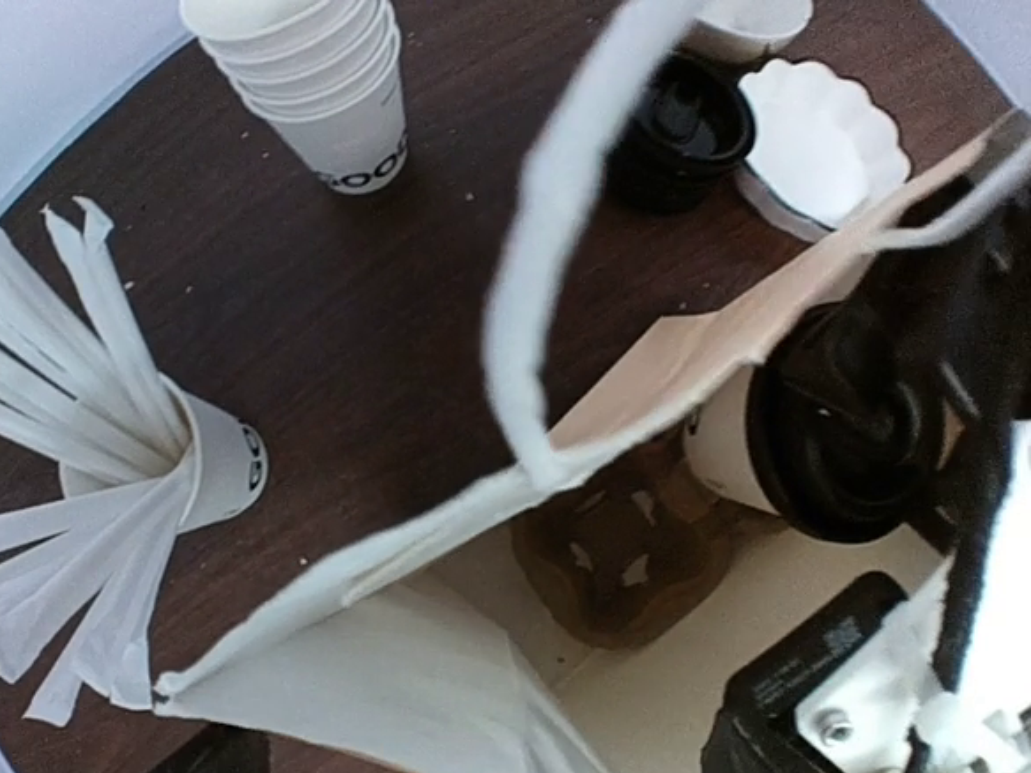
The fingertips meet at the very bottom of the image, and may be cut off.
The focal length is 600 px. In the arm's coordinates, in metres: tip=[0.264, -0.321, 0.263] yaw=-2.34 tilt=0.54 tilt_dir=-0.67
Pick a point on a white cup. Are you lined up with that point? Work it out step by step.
White cup: at (225, 478)
Going straight down, the gripper lands at: (509, 581)
Gap right in the image ≈ -0.142 m
Gap up in the image ≈ 0.055 m
Image right, in the arm's axes = (cos(yaw), sin(yaw)) = (cos(-2.34), sin(-2.34)) = (-0.696, -0.718)
Image up, in the arm's axes = (-sin(yaw), cos(yaw)) = (0.718, -0.696)
Move = gap right * image right + gap up * image up = -0.142 * (-0.696, -0.718) + 0.055 * (0.718, -0.696) = (0.138, 0.064) m
Goal = tip + move = (0.264, -0.321) + (0.138, 0.064) = (0.402, -0.257) m
Distance to move = sqrt(0.138^2 + 0.064^2) = 0.152 m
Lined up (within 0.02 m)? 0.152 >= 0.02, so no
